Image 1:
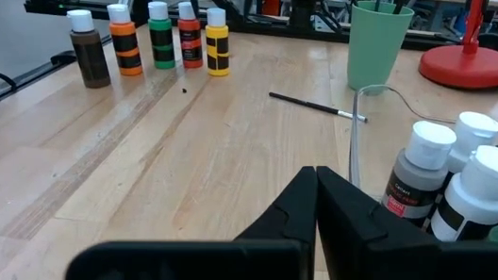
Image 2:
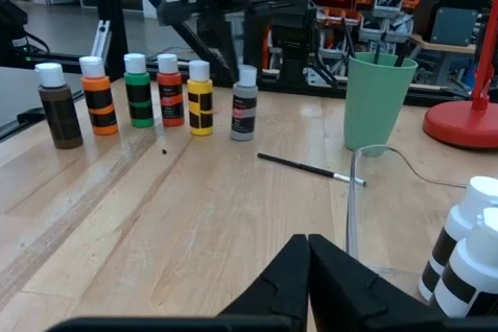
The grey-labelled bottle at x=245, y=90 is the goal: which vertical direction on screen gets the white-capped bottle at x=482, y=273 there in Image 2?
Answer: Up.
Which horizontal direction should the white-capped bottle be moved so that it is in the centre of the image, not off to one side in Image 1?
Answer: Left.
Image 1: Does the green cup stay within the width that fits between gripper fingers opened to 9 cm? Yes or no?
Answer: Yes.
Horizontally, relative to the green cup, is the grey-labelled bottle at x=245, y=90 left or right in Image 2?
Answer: Left.
